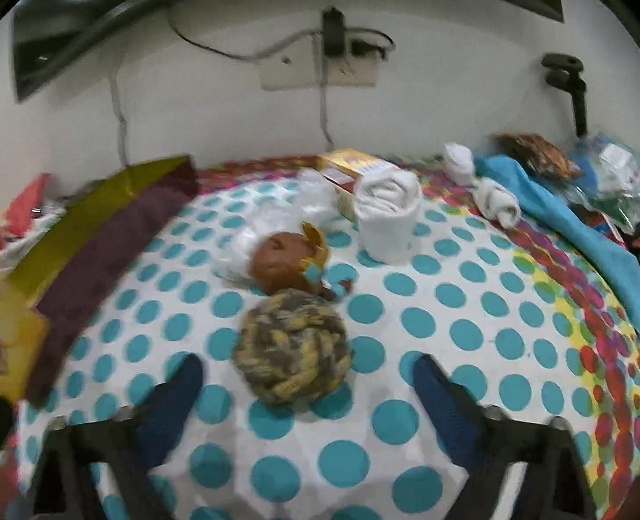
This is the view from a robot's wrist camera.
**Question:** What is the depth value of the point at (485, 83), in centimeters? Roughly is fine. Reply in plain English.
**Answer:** The distance from the camera to the point at (485, 83) is 30 cm.

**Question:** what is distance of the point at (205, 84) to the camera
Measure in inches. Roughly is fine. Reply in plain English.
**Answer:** The camera is separated from the point at (205, 84) by 13 in.

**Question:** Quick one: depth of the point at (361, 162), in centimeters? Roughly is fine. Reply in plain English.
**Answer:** The distance from the camera to the point at (361, 162) is 30 cm.

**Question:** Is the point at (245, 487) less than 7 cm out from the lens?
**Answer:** No

